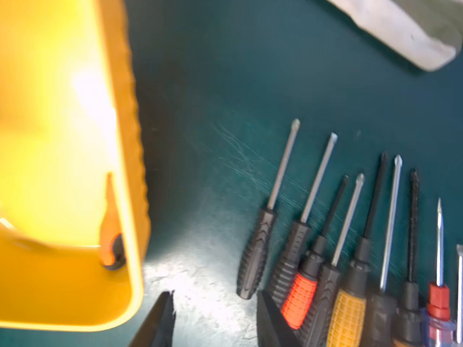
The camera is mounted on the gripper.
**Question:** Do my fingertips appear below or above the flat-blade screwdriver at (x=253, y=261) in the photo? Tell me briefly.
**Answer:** In the photo, the fingertips are below the flat-blade screwdriver at (x=253, y=261).

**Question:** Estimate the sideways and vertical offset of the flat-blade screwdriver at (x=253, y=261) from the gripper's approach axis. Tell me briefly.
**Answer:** Shift 3.7 cm to the right and 5.9 cm down.

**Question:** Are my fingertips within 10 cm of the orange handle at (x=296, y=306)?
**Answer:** No.

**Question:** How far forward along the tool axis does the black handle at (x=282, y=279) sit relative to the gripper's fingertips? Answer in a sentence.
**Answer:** The black handle at (x=282, y=279) lies ahead of the gripper tips, along the gripper axis, by 7.9 cm.

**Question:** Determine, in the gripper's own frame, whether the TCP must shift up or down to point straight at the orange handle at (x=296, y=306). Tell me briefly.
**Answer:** The gripper should go down.

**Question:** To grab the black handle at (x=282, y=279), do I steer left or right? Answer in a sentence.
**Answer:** Compared with the jaws, the black handle at (x=282, y=279) is off to the right.

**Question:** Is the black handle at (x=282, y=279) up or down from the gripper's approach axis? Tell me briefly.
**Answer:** The gripper should go down.

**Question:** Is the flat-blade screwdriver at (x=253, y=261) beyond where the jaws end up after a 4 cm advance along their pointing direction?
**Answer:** Yes.

